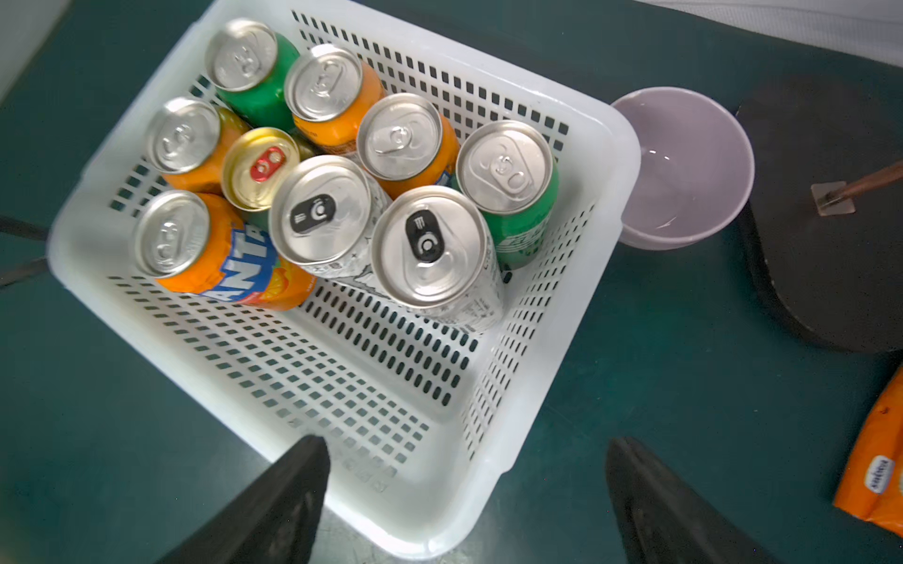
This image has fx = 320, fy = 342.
vertical end effector jog to the dark green can located at (249, 59) in wrist frame - up 11.6 centimetres
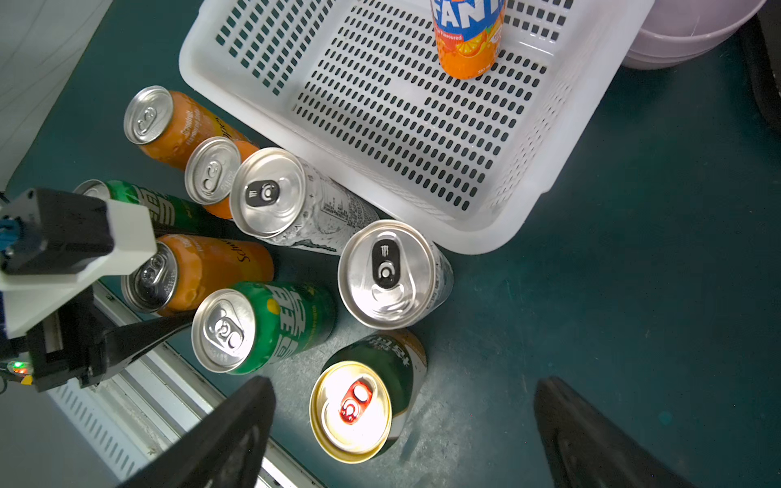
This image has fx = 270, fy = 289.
vertical end effector jog to the orange Fanta can located at (467, 21) in wrist frame - up 13.8 centimetres
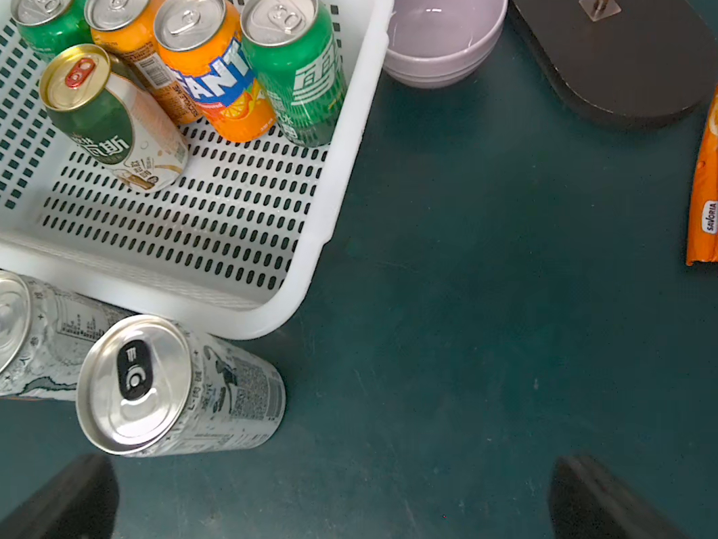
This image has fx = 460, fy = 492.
vertical end effector jog to the orange can located at (195, 27) in wrist frame - up 6.0 centimetres
